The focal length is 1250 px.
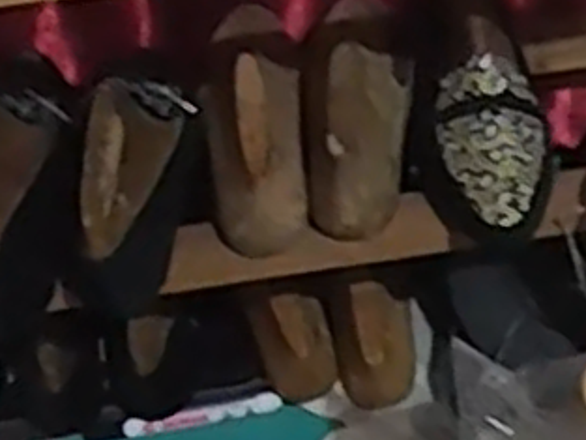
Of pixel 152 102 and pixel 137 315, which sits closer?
pixel 152 102

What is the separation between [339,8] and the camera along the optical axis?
36.21 inches

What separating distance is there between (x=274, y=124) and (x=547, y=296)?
27.6cm

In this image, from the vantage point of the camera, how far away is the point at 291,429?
0.936m

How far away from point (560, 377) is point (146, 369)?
35.0cm

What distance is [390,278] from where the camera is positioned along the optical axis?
96.0 centimetres

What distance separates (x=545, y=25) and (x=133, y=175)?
389 millimetres

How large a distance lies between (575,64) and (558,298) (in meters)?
0.176

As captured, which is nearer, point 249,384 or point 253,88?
point 253,88

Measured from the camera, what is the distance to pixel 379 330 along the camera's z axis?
3.038 ft

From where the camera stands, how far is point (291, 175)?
0.787 metres

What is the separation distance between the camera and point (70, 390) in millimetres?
999

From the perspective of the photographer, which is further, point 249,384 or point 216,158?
point 249,384

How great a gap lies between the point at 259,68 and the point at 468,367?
250 mm

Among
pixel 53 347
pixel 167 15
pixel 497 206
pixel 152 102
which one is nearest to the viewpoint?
pixel 497 206

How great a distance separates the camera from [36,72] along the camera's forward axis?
924mm

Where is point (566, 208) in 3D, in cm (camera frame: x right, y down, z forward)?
(17.6, -0.7, 79.4)

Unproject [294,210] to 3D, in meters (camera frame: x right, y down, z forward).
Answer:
(0.001, -0.006, 0.786)

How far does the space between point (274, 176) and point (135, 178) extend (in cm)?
8.4

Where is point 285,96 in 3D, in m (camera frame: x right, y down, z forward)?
(-0.005, -0.081, 0.820)

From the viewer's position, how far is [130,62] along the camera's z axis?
1.013 m

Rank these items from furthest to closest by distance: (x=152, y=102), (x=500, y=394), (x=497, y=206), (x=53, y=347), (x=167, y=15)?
1. (x=167, y=15)
2. (x=53, y=347)
3. (x=152, y=102)
4. (x=497, y=206)
5. (x=500, y=394)

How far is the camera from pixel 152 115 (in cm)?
82.3
